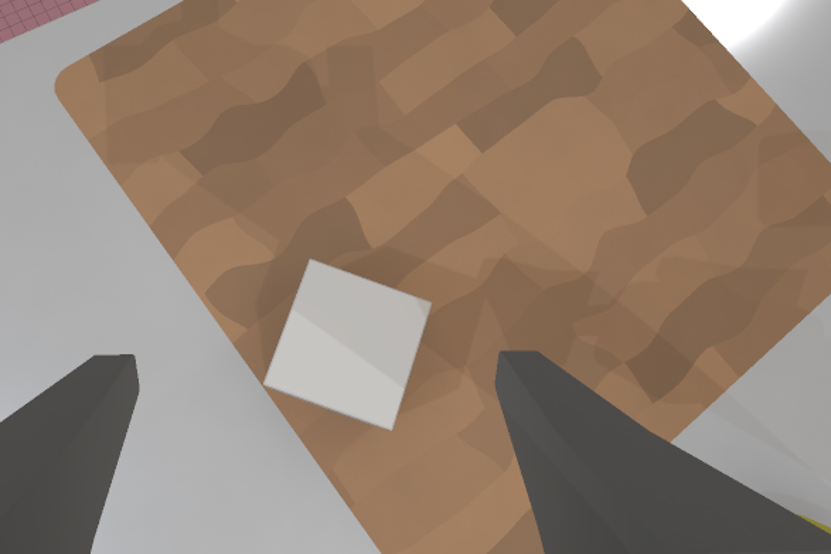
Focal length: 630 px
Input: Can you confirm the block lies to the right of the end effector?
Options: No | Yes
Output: Yes
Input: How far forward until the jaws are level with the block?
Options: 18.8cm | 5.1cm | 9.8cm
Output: 9.8cm
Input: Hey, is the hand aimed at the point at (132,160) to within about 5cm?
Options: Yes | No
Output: No
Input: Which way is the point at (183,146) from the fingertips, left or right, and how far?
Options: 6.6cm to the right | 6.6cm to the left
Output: 6.6cm to the left
